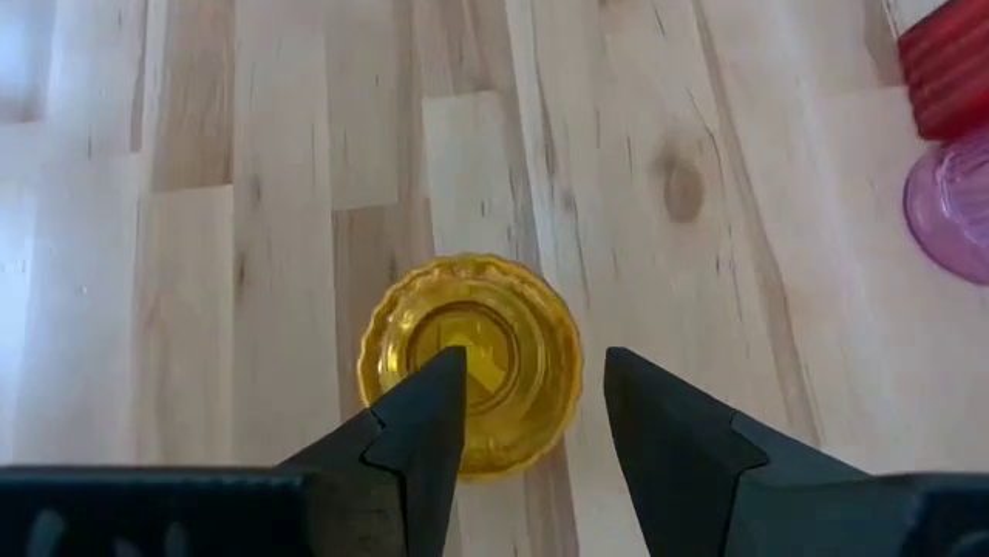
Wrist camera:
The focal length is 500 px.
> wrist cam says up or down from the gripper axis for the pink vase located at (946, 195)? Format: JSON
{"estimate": "up"}
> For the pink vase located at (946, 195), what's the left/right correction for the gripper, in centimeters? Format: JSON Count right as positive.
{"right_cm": 16.4}
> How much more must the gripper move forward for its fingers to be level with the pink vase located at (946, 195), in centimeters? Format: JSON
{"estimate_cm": 9.7}
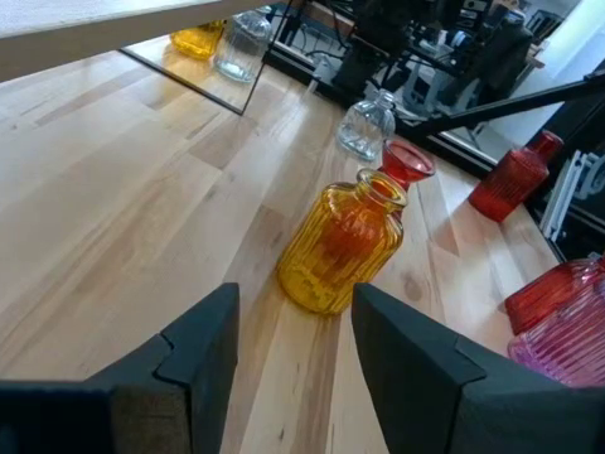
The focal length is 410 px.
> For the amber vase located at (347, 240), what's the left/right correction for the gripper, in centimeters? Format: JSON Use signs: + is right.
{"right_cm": 3.9}
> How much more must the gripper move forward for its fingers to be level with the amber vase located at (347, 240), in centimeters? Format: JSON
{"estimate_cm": 13.6}
